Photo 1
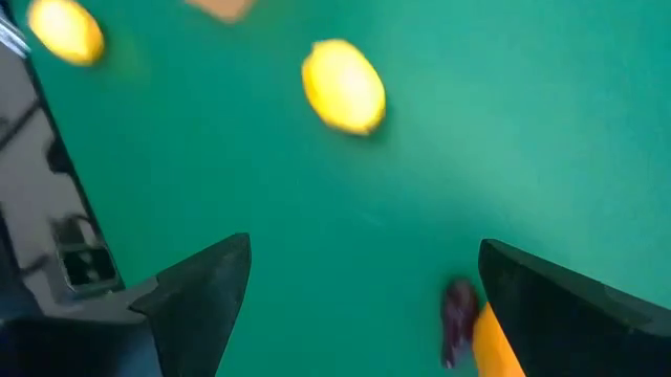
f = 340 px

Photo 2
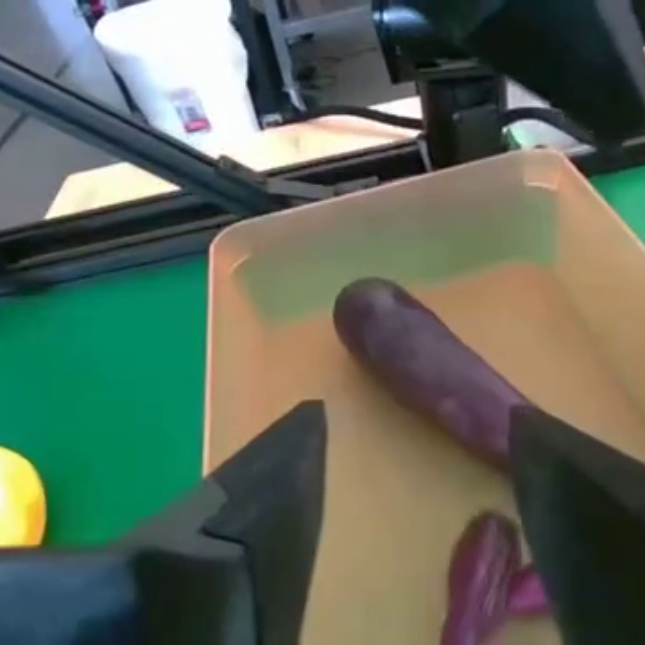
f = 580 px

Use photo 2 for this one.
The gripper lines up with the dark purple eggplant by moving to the right.
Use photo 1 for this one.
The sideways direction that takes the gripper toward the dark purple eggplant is right.
